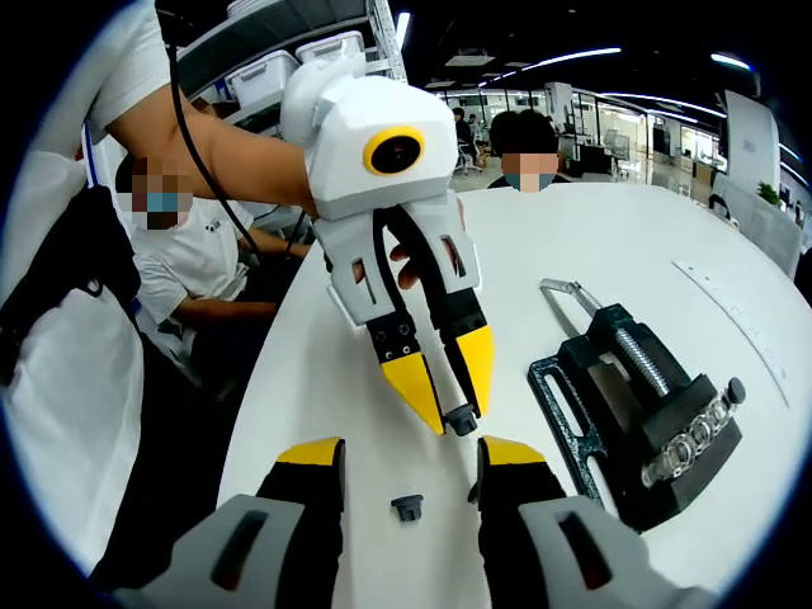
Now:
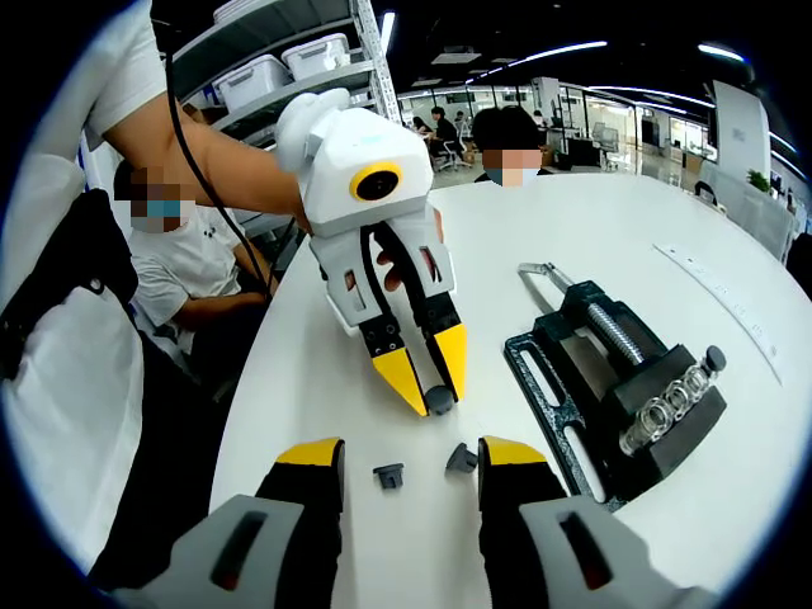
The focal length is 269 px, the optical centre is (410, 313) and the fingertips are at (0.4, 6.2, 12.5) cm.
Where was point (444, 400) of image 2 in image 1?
[464, 415]
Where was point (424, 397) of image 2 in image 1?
[441, 411]
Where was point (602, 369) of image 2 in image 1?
[627, 399]
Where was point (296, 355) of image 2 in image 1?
[302, 361]
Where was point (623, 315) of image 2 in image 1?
[648, 340]
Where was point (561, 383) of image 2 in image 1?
[585, 412]
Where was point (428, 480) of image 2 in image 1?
[446, 510]
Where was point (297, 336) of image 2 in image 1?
[305, 345]
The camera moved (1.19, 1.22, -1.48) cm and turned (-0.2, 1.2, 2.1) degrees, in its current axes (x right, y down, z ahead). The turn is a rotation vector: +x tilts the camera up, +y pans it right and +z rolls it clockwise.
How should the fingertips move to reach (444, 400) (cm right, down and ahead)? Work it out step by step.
In image 1: (464, 415)
Lens distortion: too large to triangulate
Depth ≈ 16.1 cm
Right of the camera ≈ 2.1 cm
Down from the camera ≈ 5.4 cm
Offset = (right, down, depth) − fingertips = (2.1, 5.4, 16.1) − (0.4, 6.2, 12.5) = (1.7, -0.8, 3.6) cm
Between the fingers? no
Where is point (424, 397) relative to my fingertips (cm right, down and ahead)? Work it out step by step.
In image 1: (441, 411)
Lens distortion: too large to triangulate
Depth ≈ 16.4 cm
Right of the camera ≈ 0.9 cm
Down from the camera ≈ 5.3 cm
Offset = (right, down, depth) − fingertips = (0.9, 5.3, 16.4) − (0.4, 6.2, 12.5) = (0.5, -0.9, 3.9) cm
Between the fingers? no
